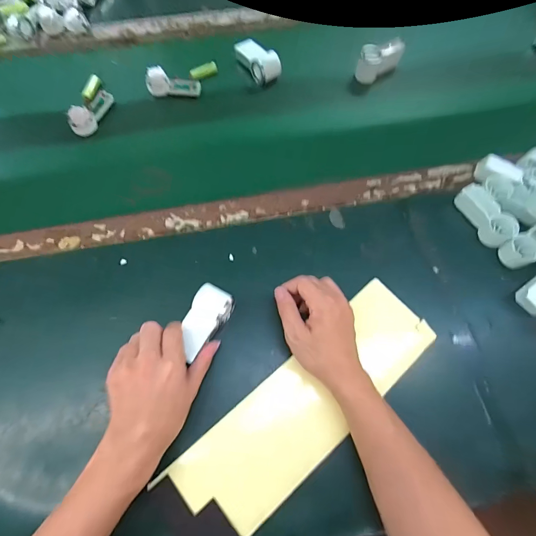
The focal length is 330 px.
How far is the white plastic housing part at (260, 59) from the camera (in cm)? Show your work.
Opposite edges: (242, 40), (275, 80)
True size ≈ 9.4 cm
Size in the image = √((275 − 242)² + (80 − 40)²) = 52 px
Distance = focal length × true size ÷ size in the image = 330 × 9.4 ÷ 52 = 59.7 cm
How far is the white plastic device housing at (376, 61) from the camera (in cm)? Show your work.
Opposite edges: (354, 77), (404, 44)
True size ≈ 11.1 cm
Size in the image = √((404 − 354)² + (77 − 44)²) = 60 px
Distance = focal length × true size ÷ size in the image = 330 × 11.1 ÷ 60 = 61.0 cm
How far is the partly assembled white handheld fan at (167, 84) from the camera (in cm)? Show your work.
Opposite edges: (145, 83), (201, 84)
True size ≈ 9.9 cm
Size in the image = √((201 − 145)² + (84 − 83)²) = 56 px
Distance = focal length × true size ÷ size in the image = 330 × 9.9 ÷ 56 = 58.3 cm
